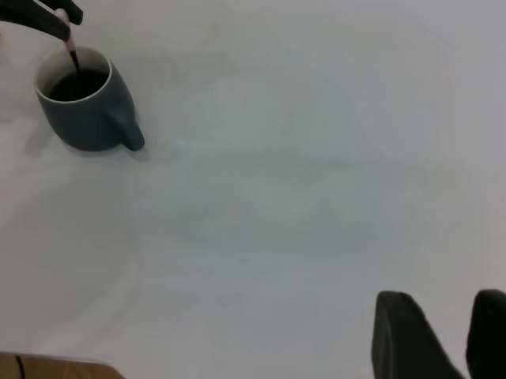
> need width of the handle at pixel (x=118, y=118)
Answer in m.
0.024 meters.
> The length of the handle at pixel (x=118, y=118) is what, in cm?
5.7 centimeters.
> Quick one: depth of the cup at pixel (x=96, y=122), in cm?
53.8 centimeters.
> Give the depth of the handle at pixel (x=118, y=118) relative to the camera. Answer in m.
0.535 meters.
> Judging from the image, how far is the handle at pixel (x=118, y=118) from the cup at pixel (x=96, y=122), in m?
0.027 meters.
